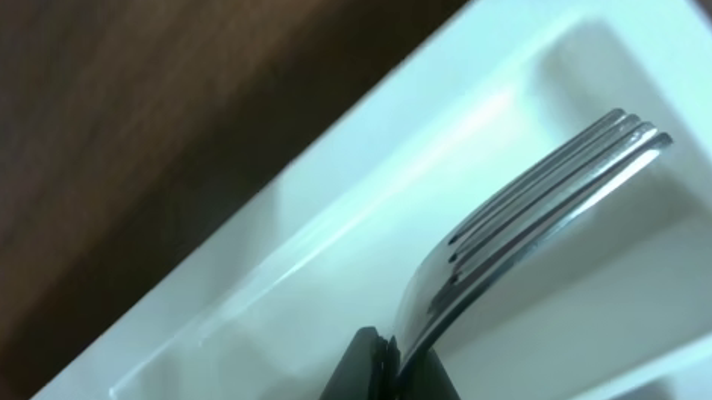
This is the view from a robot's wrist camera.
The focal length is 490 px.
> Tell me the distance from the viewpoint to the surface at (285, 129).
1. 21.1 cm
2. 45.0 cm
1
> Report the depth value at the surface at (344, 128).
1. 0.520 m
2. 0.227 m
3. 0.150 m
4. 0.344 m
3
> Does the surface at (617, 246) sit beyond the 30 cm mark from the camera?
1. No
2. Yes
1
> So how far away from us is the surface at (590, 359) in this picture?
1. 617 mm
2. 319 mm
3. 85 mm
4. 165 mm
4
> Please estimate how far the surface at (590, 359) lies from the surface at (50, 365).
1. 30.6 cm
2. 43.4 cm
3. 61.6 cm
1
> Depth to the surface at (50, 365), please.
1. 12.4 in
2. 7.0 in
1
